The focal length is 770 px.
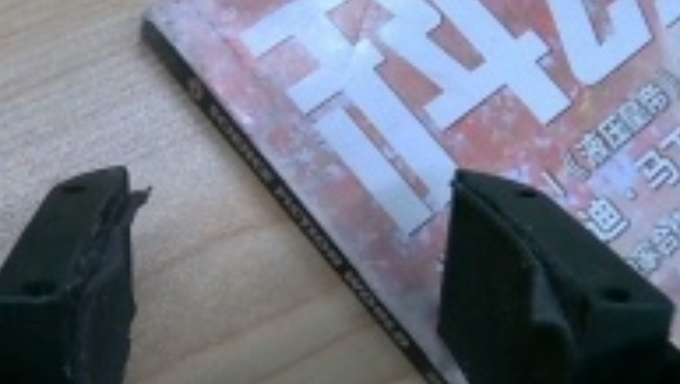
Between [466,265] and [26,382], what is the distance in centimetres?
5.1

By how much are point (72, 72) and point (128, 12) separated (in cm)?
1.5

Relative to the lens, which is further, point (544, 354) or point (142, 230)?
point (142, 230)

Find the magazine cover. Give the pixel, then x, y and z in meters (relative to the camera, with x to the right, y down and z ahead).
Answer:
(597, 65), at (0.043, -0.022, 0.138)

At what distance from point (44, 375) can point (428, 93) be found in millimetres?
81

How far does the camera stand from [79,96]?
115 millimetres

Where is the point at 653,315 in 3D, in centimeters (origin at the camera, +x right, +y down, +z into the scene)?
(2.7, 1.1, 7.3)

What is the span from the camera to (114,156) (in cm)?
11.3

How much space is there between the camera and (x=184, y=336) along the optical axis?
0.107 meters

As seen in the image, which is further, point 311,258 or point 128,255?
point 311,258

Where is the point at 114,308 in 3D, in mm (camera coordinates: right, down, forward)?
(-25, 13, 80)

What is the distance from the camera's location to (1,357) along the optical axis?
0.215 feet

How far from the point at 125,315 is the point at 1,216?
0.030m

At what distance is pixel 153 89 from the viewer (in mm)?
119

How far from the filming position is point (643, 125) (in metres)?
0.136

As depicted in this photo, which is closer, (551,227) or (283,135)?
(551,227)

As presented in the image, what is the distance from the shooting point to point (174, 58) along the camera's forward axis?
12.0cm

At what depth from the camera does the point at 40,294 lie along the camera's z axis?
0.068m
